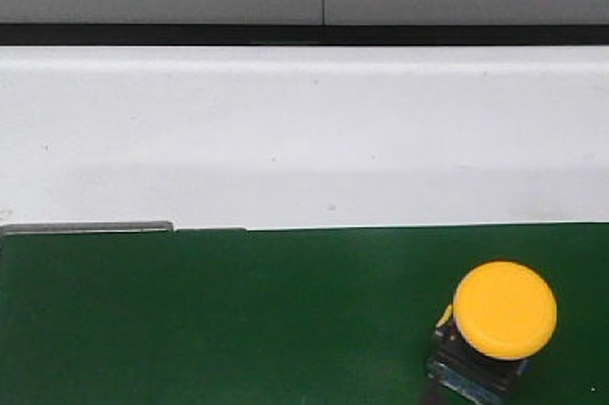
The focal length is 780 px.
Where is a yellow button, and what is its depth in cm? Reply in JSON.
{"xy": [503, 304], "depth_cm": 29.7}
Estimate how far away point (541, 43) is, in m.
0.517
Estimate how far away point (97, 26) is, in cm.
48.5
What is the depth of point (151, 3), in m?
0.466
